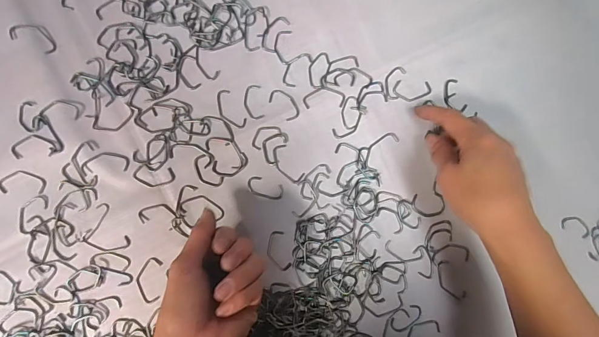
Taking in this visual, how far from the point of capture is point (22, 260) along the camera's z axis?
1.062ft

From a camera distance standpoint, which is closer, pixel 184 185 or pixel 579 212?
pixel 184 185

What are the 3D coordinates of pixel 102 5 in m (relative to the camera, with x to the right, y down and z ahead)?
(-0.186, -0.153, 0.333)

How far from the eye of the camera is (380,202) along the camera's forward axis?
0.354 metres

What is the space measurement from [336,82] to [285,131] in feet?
0.230

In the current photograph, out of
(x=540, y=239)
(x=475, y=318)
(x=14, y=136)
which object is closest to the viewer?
(x=540, y=239)

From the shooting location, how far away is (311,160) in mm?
350

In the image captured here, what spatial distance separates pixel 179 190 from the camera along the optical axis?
337mm

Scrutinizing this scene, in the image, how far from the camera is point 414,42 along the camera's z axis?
0.360 meters

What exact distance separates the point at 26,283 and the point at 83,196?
93mm

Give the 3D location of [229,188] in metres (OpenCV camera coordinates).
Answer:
(-0.068, 0.019, 0.342)

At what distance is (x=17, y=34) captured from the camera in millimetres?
322

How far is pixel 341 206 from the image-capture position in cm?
35.1

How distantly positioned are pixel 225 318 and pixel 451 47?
1.092 feet

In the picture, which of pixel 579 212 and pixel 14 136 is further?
pixel 579 212

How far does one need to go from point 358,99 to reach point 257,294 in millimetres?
206

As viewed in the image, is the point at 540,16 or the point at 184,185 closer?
the point at 184,185

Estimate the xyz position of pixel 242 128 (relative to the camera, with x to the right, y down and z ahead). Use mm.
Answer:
(-55, -39, 345)

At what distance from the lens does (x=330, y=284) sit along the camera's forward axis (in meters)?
0.347

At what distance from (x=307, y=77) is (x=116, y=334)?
30.4 cm

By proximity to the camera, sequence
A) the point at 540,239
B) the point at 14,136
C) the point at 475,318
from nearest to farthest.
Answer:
the point at 540,239 < the point at 14,136 < the point at 475,318

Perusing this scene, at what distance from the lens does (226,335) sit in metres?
0.258

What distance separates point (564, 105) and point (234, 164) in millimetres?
348
